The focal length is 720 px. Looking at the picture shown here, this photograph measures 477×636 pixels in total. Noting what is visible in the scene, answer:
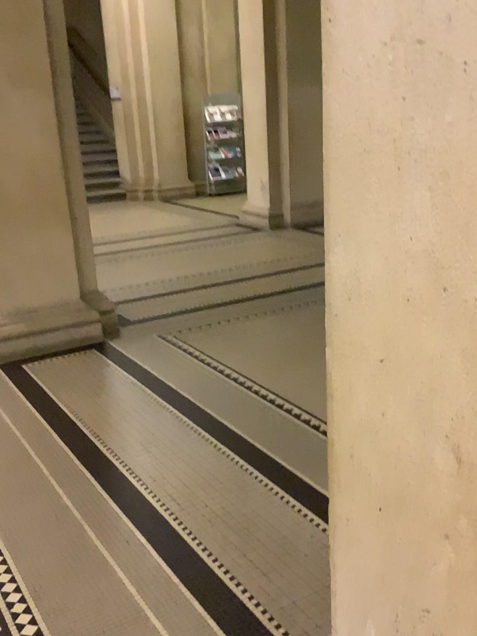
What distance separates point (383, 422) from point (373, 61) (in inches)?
22.4

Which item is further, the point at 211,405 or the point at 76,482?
the point at 211,405

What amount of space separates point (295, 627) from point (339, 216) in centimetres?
148

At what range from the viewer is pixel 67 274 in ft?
16.0

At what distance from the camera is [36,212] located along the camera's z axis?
15.3ft

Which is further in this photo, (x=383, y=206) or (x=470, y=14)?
(x=383, y=206)

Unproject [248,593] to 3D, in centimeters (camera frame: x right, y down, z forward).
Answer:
(3, 90, 233)

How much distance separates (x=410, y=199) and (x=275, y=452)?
92.7 inches

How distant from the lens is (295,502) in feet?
9.35

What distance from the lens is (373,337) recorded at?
3.86ft

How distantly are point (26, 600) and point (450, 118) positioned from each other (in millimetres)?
2098

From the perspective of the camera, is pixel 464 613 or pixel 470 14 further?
pixel 464 613

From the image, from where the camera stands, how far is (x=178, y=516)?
279 cm

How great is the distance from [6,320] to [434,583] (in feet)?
13.2

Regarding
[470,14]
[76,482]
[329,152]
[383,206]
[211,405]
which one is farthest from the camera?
[211,405]

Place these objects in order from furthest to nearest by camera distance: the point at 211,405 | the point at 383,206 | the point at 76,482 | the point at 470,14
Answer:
the point at 211,405
the point at 76,482
the point at 383,206
the point at 470,14

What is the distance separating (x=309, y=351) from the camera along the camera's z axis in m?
4.39

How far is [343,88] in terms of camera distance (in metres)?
1.10

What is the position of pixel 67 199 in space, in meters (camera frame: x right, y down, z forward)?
(-1.13, -0.78, 4.77)

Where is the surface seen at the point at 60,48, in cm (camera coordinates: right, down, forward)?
(-113, -171, 459)

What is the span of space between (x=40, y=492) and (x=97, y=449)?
0.40 m

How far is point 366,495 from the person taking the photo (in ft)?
4.20

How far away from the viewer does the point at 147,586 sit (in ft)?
7.85
